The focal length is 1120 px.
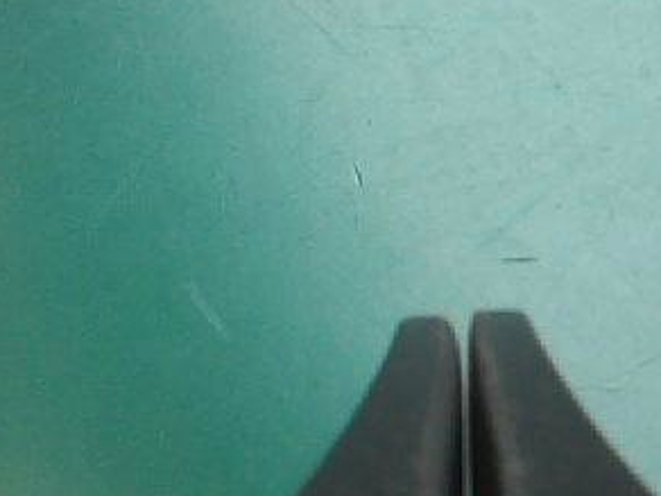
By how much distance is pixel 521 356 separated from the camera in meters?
0.105

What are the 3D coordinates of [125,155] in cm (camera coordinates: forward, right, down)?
(32.7, -5.8, -2.7)

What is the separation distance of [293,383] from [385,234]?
0.047 m

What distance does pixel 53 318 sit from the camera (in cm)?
32.0

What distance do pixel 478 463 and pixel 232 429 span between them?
214 mm

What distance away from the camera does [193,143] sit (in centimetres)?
32.5

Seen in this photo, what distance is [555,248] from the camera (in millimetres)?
306

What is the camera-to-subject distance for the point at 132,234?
32.2 centimetres

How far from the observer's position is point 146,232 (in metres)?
0.322

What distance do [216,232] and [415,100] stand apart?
67 millimetres

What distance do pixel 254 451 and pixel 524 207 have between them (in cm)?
9.6

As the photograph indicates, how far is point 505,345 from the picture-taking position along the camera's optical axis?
0.355ft

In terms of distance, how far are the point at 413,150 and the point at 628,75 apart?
6.6 cm

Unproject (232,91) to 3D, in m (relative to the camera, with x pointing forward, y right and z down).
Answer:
(0.327, -0.029, -0.045)

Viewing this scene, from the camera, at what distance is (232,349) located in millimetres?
312

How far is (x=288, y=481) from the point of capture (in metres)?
0.303

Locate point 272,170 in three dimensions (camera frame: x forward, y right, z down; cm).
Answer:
(32.1, -1.6, -2.2)

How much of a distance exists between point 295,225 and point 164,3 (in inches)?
3.15
